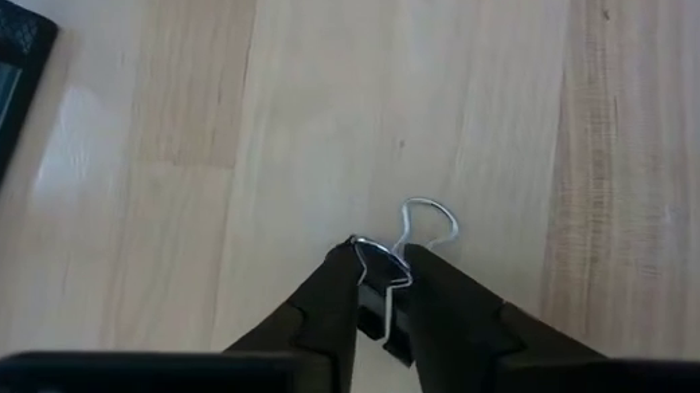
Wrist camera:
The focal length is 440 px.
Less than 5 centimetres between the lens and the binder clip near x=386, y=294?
No.
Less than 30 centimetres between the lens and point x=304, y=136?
Yes.
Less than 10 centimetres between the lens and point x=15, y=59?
No.
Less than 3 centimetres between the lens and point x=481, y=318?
No.
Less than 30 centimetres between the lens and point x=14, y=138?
Yes.
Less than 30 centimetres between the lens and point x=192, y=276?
Yes.
